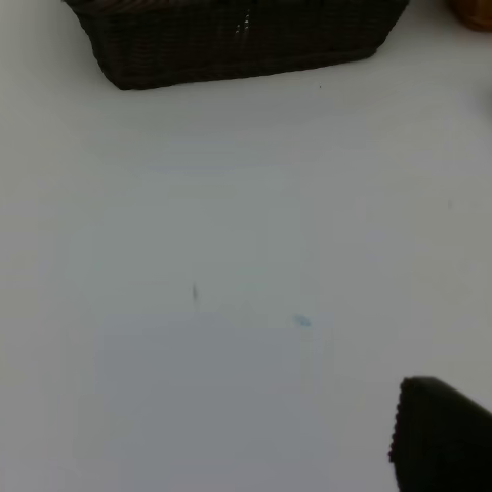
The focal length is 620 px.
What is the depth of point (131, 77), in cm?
50.9
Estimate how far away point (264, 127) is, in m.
0.51
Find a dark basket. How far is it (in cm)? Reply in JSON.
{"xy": [150, 43], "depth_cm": 48.1}
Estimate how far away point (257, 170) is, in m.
0.48
